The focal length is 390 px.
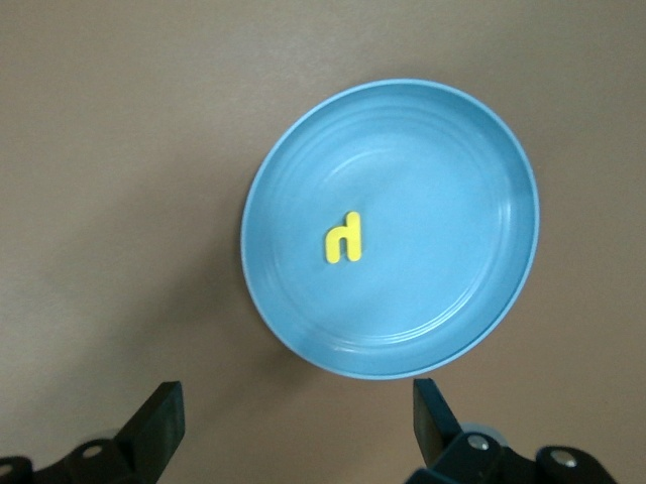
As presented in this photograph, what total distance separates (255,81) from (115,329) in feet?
0.607

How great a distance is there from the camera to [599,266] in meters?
0.305

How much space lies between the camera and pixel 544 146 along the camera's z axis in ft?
0.898

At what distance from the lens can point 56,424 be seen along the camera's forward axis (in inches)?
10.52

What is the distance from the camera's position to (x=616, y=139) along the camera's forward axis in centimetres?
28.1

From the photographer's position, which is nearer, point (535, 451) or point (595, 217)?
point (595, 217)

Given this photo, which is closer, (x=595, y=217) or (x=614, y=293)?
(x=595, y=217)

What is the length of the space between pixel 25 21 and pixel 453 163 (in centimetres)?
26.2

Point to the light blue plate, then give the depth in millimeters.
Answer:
[433,201], 266 millimeters

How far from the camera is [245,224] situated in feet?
0.759

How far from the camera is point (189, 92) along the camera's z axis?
0.232 metres

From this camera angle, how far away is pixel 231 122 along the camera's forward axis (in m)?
0.239

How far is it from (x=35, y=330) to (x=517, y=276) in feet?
1.061

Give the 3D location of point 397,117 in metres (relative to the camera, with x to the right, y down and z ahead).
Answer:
(0.045, -0.080, 0.245)

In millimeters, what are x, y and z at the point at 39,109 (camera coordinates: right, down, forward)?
(-163, -77, 222)

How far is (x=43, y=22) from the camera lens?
21.2 centimetres

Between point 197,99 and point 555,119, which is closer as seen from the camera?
point 197,99

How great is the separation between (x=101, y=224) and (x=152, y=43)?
112 millimetres
